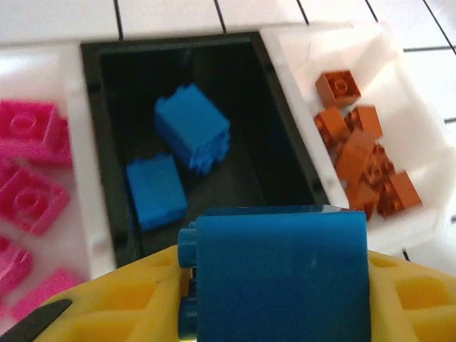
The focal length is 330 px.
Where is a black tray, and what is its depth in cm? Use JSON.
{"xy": [266, 169], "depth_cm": 24.5}
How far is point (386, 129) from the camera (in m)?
0.291
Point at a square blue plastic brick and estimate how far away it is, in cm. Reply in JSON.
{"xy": [190, 124], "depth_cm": 20.4}
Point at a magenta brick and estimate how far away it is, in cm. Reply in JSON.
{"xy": [33, 200], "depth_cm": 20.3}
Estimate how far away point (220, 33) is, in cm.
22.6
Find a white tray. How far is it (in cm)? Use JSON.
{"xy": [303, 51], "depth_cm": 26.2}
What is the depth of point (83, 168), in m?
0.165
